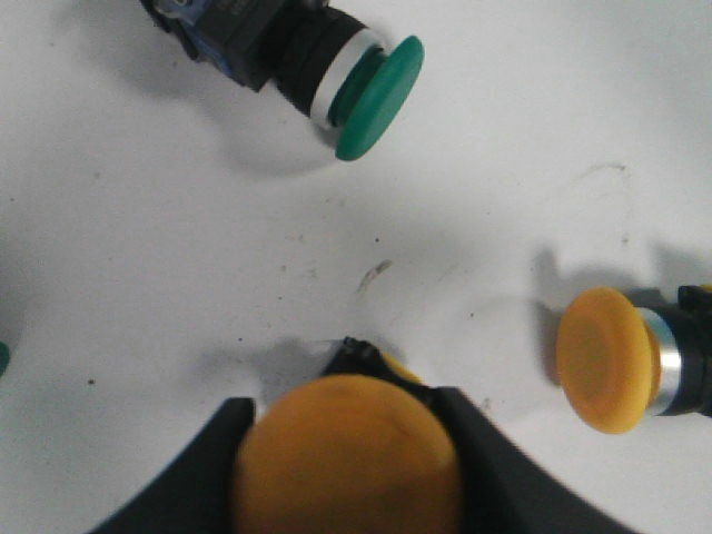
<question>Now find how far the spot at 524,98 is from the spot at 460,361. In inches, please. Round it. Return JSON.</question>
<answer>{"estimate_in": 4}</answer>
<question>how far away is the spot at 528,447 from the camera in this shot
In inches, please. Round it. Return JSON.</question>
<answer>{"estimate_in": 7}</answer>
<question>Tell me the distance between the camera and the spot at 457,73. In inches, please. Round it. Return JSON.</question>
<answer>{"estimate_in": 7}</answer>
